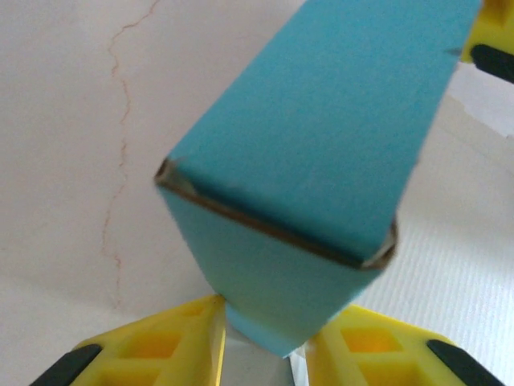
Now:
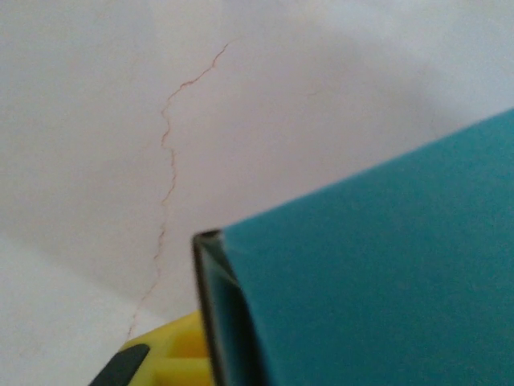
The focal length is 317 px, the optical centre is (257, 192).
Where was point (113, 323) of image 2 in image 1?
[90, 218]
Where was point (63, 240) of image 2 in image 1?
[28, 156]
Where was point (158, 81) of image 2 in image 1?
[100, 23]
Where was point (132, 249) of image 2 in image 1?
[98, 160]
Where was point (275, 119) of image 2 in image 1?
[213, 56]
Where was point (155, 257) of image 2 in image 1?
[120, 165]
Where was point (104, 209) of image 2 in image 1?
[65, 129]
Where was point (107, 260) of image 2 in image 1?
[75, 170]
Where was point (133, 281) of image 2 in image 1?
[103, 185]
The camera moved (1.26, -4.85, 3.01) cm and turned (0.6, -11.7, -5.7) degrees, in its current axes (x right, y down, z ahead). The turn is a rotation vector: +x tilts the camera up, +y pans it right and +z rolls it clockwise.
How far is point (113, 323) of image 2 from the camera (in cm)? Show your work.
Same point in image 1: (90, 218)
Lens distortion: small
Corrected for the turn = (90, 218) rotated by (-0.6, 11.7, 5.7) degrees = (164, 207)
Disparity in y = 207 − 323 = -116 px
Pixels from centre = 207 − 192 = 15 px
Depth = (focal length × move down − pixels from centre × move ahead) ÷ disparity = (317 × (-4.85) − 15 × 3.01) ÷ (-116) = (-1537.45 − 45.15) ÷ (-116) = -1582.6 ÷ (-116) = 13.6 cm
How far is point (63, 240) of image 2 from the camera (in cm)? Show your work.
Same point in image 1: (28, 156)
Lens distortion: small
Corrected for the turn = (28, 156) rotated by (-0.6, 11.7, 5.7) degrees = (119, 146)
Disparity in y = 146 − 240 = -94 px
Pixels from centre = 146 − 192 = -46 px
Depth = (focal length × move down − pixels from centre × move ahead) ÷ disparity = (317 × (-4.85) − (-46) × 3.01) ÷ (-94) = (-1537.45 − (-138.46)) ÷ (-94) = -1398.99 ÷ (-94) = 14.9 cm
